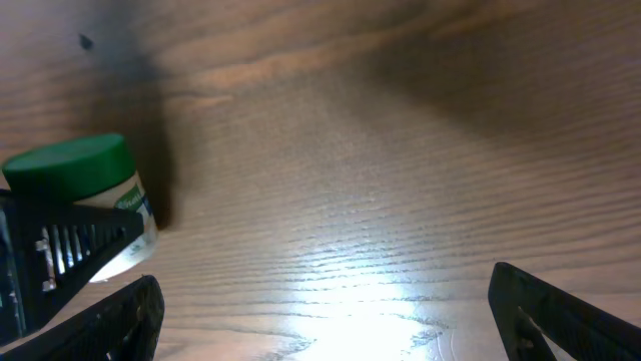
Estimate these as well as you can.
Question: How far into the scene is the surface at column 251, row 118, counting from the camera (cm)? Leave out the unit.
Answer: 23.4

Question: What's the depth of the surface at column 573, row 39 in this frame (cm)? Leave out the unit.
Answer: 17.9

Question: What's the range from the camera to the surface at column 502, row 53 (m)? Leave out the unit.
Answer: 0.189

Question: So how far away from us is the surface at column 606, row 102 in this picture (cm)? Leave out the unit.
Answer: 17.7

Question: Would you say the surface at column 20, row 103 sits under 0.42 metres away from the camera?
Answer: yes

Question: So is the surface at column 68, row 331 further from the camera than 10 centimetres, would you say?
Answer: no

